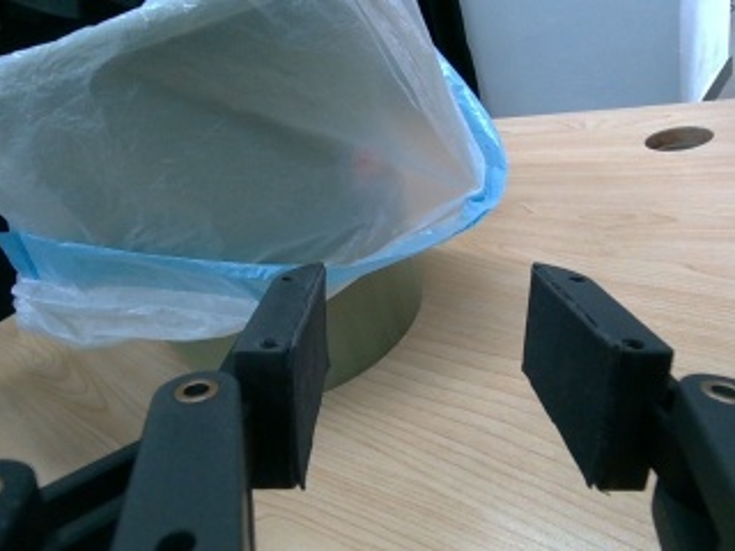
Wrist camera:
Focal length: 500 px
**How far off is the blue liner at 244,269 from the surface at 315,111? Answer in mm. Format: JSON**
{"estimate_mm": 71}

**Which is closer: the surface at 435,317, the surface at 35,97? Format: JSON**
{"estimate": "surface at 35,97"}

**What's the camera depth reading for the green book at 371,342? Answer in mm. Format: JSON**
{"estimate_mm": null}

